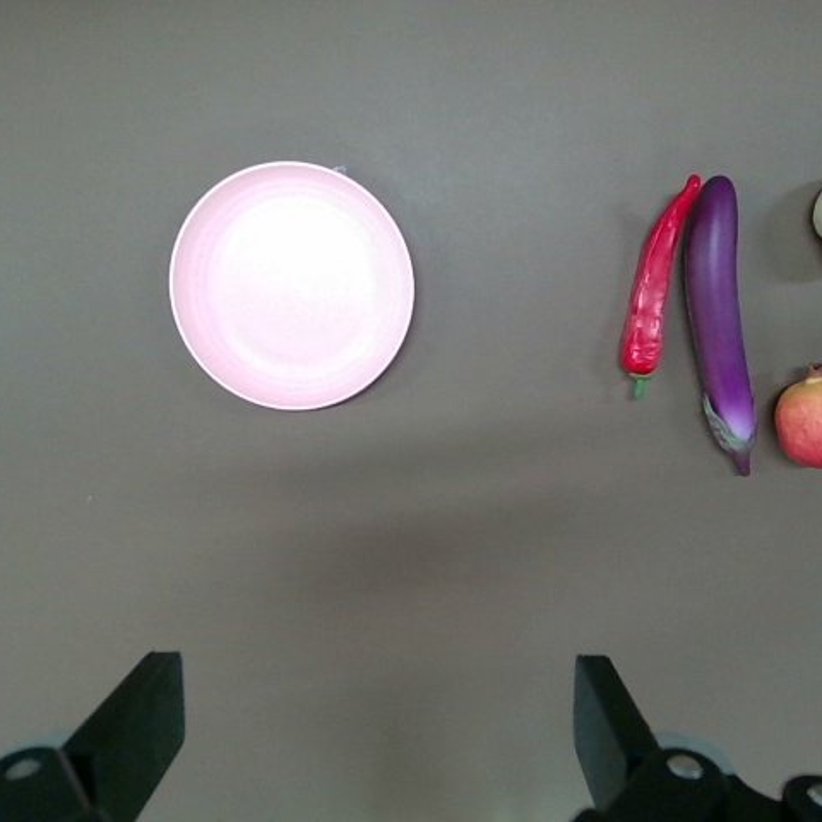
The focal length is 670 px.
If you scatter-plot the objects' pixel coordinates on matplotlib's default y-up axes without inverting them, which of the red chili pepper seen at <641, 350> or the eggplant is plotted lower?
the eggplant
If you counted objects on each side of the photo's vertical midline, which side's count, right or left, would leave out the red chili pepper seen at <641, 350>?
left
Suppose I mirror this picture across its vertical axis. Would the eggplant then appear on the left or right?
left
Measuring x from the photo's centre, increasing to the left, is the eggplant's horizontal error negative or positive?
negative
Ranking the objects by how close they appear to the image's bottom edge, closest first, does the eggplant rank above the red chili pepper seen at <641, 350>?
no
